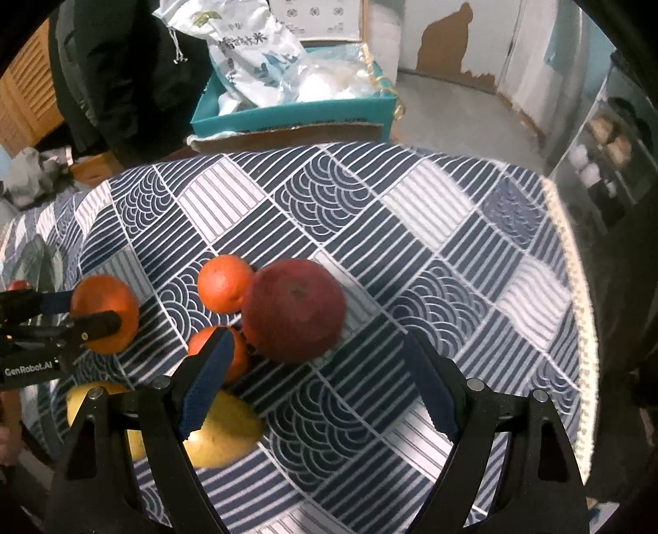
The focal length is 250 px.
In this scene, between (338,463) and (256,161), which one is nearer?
(338,463)

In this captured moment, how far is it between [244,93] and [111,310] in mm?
413

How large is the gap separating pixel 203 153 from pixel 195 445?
0.454 metres

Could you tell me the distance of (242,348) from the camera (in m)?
0.163

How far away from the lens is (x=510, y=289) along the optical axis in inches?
7.24

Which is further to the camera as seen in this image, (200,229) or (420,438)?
(200,229)

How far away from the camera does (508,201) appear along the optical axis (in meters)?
0.215

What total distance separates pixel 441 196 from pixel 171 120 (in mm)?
680

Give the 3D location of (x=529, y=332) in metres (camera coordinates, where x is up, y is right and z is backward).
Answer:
(-0.060, 0.191, -0.165)

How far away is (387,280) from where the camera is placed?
20.5 centimetres

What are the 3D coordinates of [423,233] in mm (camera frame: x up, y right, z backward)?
(29, 96, -217)

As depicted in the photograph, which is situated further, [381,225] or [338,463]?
[381,225]

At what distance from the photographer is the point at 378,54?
0.691m

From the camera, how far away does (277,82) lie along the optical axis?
368mm

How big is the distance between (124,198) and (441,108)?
1272 millimetres

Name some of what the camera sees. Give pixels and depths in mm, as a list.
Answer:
- teal box [288, 119]: 359 mm
- dark red apple [294, 310]: 143 mm
- blue-and-white patterned cloth [370, 230]: 220 mm

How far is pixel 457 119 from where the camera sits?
90.3 centimetres

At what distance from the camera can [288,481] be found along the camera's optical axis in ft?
0.433
